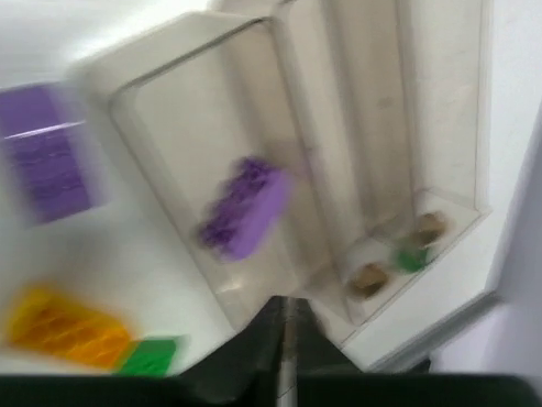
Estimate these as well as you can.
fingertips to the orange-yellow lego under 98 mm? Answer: no
